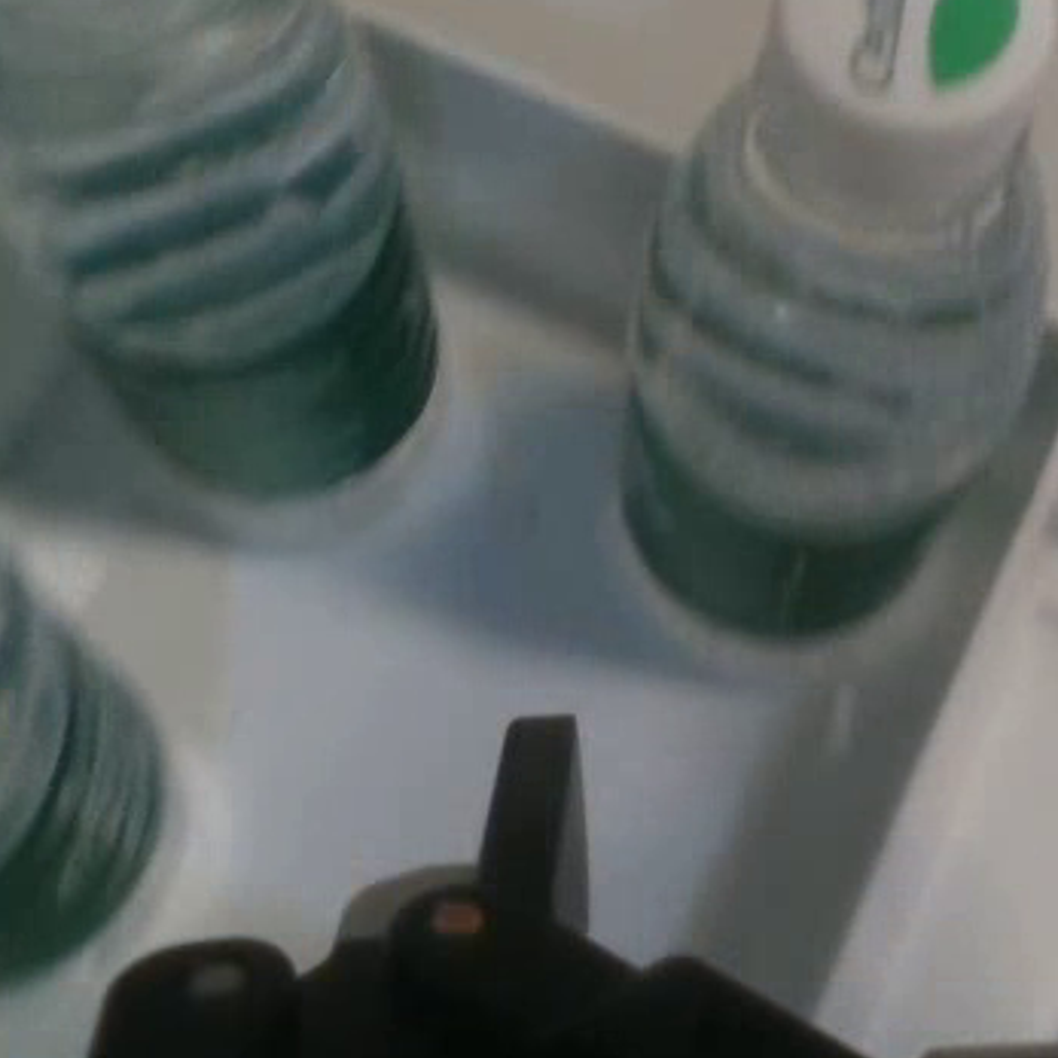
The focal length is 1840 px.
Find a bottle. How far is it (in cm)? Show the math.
Location: (846, 291)
Endpoints: (651, 242), (1044, 291)
Size in pixels = √((1044 - 651)² + (291 - 242)²) = 396 px
Physical size ≈ 5.5 cm
Distance = focal length · physical size / size in pixels = 1840 · 5.5 / 396 = 25.6 cm
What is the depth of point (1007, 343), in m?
0.26
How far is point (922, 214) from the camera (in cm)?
21.9
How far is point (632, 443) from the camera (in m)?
0.31
